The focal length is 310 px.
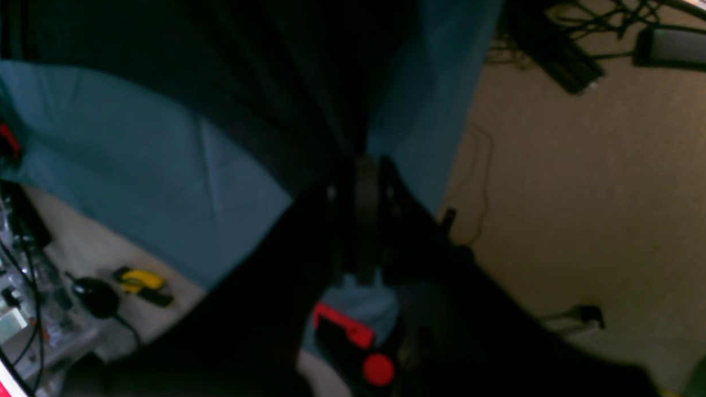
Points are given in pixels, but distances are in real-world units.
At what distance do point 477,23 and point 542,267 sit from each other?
40.11 inches

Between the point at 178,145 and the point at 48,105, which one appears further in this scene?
the point at 48,105

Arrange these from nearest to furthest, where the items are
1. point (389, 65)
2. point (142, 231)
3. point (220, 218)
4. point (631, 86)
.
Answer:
point (389, 65)
point (220, 218)
point (142, 231)
point (631, 86)

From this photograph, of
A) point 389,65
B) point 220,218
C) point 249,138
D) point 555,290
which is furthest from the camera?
point 555,290

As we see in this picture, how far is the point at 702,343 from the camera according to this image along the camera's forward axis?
2.699ft

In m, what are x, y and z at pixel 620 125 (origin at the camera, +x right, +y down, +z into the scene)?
(0.627, -0.171, 0.698)

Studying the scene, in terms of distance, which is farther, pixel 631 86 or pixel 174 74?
pixel 631 86

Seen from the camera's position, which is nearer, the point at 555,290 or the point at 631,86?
the point at 631,86

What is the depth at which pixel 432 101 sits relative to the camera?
0.507ft

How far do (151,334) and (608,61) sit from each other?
43.42 inches

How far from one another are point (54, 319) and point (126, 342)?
30.3cm

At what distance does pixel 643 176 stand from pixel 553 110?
0.892 ft

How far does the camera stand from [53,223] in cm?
58.6

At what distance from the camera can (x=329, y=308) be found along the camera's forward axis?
0.28m

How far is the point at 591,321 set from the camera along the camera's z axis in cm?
95.0

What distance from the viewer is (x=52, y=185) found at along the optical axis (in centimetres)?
48.1

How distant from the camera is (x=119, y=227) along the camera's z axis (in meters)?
0.43

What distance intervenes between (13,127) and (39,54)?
228mm

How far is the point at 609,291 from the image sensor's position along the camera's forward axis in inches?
35.03

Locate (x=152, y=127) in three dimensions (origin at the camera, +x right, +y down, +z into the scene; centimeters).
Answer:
(-17.7, -6.3, 27.9)

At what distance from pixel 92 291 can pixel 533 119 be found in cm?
102.1

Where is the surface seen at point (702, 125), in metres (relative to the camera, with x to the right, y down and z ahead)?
(0.755, -0.159, 0.629)

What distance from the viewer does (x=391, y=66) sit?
0.15 m
